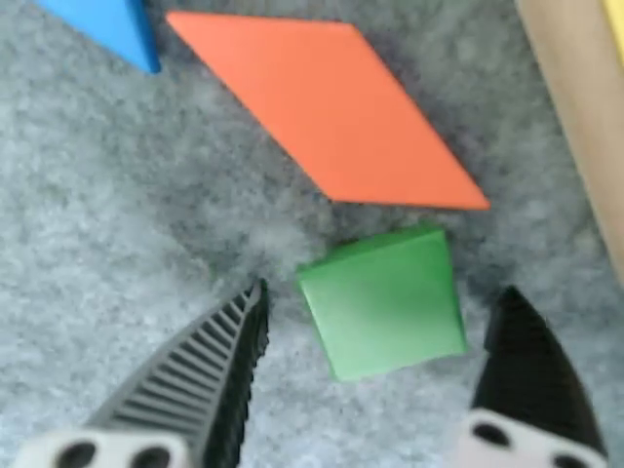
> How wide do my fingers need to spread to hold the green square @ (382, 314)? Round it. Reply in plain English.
The estimated width of the green square @ (382, 314) is 3 centimeters.
